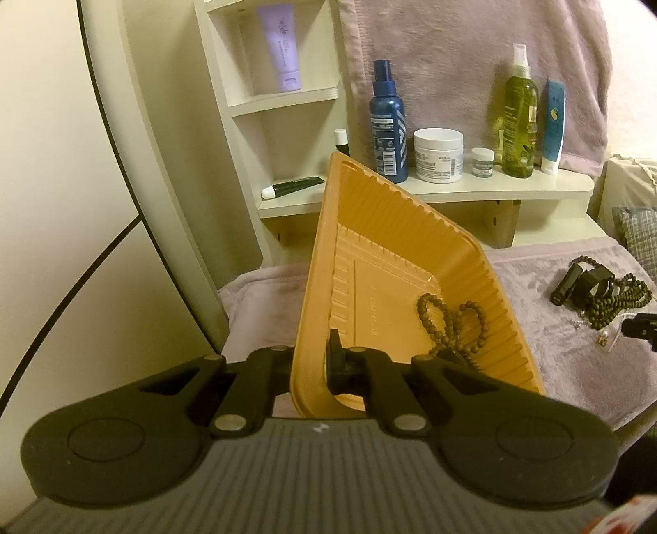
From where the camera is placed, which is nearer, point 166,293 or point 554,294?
point 554,294

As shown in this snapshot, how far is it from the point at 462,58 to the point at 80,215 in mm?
523

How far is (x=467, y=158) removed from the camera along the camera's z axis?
13.93 inches

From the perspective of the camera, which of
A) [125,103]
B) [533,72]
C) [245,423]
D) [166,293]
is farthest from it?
[166,293]

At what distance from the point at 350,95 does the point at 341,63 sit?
46 millimetres

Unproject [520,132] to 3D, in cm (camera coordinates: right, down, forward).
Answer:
(24.8, -16.0, 29.7)

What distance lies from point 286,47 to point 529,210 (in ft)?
1.410

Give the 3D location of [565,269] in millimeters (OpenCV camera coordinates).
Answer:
(324, 12, 310)

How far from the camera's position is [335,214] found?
209mm

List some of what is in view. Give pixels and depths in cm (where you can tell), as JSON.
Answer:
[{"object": "blue spray bottle", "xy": [388, 132], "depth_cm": 31.9}, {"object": "white jar", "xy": [437, 154], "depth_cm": 32.2}, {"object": "brown bead bracelet", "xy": [452, 325]}, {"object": "orange tray", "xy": [390, 255], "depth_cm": 33.5}]

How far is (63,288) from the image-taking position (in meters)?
0.275

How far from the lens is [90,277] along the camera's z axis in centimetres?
32.1

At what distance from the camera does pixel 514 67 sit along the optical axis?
0.261 metres

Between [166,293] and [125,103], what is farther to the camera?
[166,293]

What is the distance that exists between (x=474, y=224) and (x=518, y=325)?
23.2 centimetres

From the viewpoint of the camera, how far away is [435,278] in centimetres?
35.2

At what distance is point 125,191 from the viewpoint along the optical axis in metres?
0.384

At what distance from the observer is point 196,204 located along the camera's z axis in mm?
467
